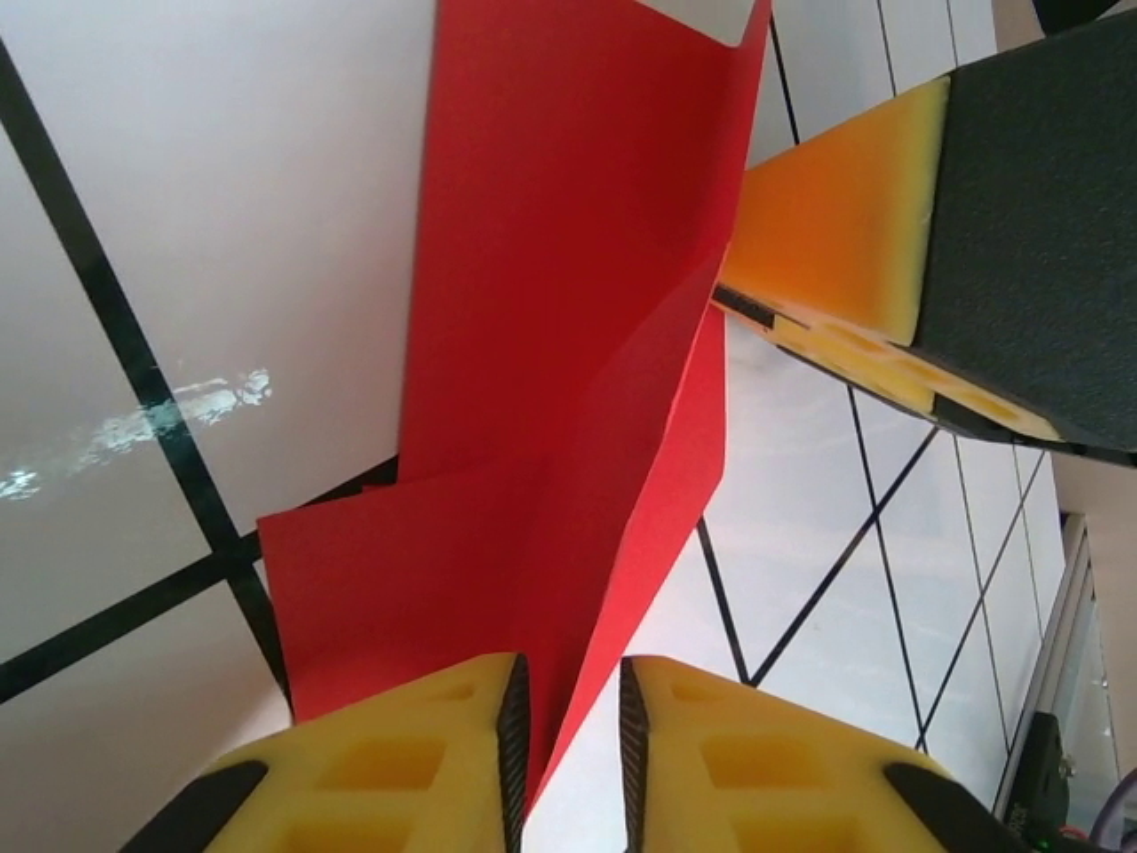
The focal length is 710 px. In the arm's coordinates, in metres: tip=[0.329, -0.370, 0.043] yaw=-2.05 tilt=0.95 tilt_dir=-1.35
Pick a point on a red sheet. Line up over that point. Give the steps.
Red sheet: pixel (590, 125)
Going straight down, the gripper lands at: (436, 651)
Gap right in the image ≈ 0.032 m
Gap up in the image ≈ 0.100 m
Image right, in the arm's axes = (cos(yaw), sin(yaw)) = (cos(-2.05), sin(-2.05)) = (-0.461, -0.887)
Image up, in the arm's axes = (-sin(yaw), cos(yaw)) = (0.887, -0.461)
Move = gap right × image right + gap up × image up = 0.032 × (-0.461, -0.887) + 0.100 × (0.887, -0.461) = (0.074, -0.074) m
New position = tip + move = (0.329, -0.370) + (0.074, -0.074) = (0.403, -0.444) m
Length of the move = √(0.074² + (-0.074)²) = 0.105 m
Already lined up (within 0.02 m)? 0.105 ≥ 0.02, so no
